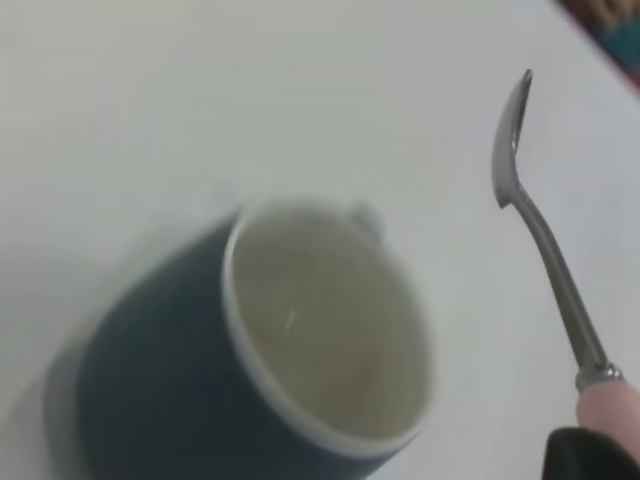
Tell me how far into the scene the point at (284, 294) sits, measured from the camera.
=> Approx. 27.4 cm.
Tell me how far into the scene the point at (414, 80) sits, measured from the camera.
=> Approx. 54.6 cm.
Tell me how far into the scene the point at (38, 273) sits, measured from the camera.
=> Approx. 30.7 cm.
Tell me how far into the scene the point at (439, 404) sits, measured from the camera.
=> Approx. 40.9 cm.
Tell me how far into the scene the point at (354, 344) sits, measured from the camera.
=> Approx. 27.7 cm.
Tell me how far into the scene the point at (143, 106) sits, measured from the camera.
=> Approx. 38.4 cm.
